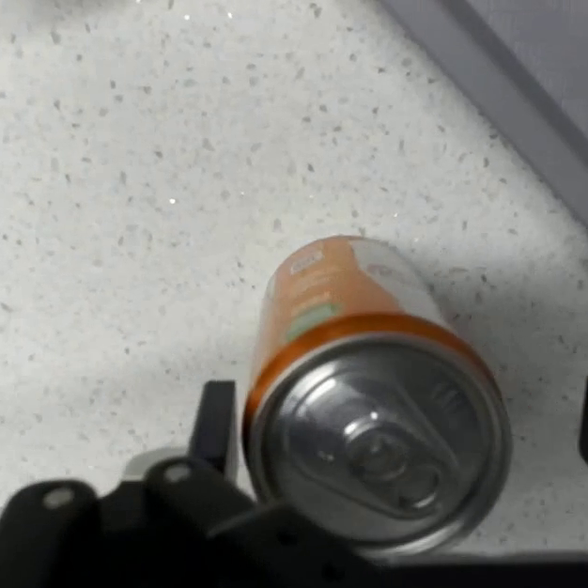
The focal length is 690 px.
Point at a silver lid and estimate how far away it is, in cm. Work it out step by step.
Pixel: (378, 447)
Opposite edges: (282, 381), (493, 500)
Apparent span = √((493 − 282)² + (500 − 381)²) = 242 px
Actual span ≈ 5.1 cm
Distance = focal length × actual span ÷ apparent span = 690 × 5.1 ÷ 242 = 14.5 cm
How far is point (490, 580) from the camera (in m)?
0.09
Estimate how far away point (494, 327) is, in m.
0.24
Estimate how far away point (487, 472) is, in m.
0.14
